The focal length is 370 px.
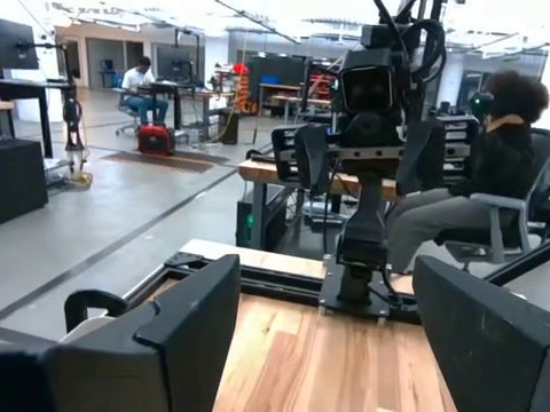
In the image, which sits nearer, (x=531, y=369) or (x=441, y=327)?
(x=531, y=369)

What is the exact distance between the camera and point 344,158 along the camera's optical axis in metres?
0.38

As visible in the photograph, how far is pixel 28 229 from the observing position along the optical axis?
288.2cm

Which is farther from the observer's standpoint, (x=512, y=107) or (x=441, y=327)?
(x=512, y=107)

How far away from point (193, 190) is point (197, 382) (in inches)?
157.31

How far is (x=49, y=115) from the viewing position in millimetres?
4057

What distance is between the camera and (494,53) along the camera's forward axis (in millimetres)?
4216

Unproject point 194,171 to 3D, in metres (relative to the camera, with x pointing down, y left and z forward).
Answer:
(-0.433, 0.995, 4.701)

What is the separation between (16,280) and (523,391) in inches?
105.89

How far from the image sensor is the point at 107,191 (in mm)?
3766

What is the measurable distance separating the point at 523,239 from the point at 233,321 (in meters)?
1.99

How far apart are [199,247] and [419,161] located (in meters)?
0.63

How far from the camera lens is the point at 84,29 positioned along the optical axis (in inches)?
211.94

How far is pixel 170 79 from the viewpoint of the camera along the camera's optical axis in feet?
17.61

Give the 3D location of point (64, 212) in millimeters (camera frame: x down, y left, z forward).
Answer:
(54, 1765, 3232)

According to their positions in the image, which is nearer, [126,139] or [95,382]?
[95,382]

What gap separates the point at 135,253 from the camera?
8.590ft

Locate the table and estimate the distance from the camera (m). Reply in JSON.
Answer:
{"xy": [315, 355], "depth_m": 0.562}
